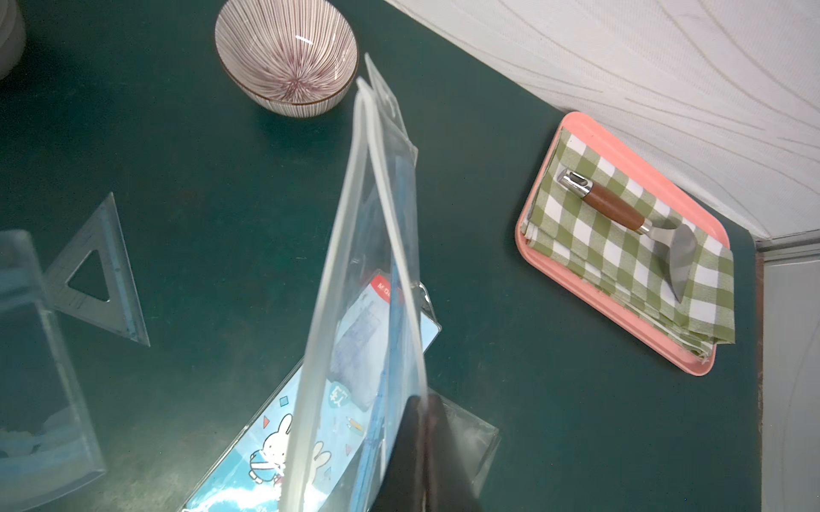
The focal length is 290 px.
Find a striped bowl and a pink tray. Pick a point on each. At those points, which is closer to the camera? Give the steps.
Striped bowl: at (286, 43), depth ≈ 28.4 cm
Pink tray: at (579, 123), depth ≈ 38.8 cm
Compare the depths: 28.4 < 38.8
Closer: striped bowl
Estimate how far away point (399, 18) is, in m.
0.36
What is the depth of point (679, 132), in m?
0.40
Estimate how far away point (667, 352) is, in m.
0.36
